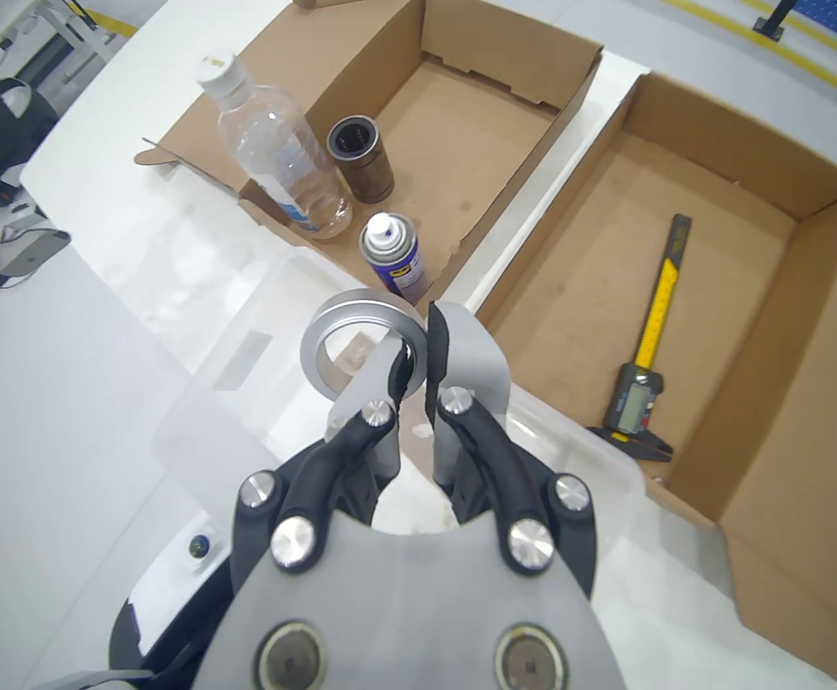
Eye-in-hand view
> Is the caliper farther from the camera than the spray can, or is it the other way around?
The caliper.
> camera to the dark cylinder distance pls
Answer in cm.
Approximately 28.6 cm.
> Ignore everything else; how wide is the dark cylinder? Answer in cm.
Approximately 4.8 cm.
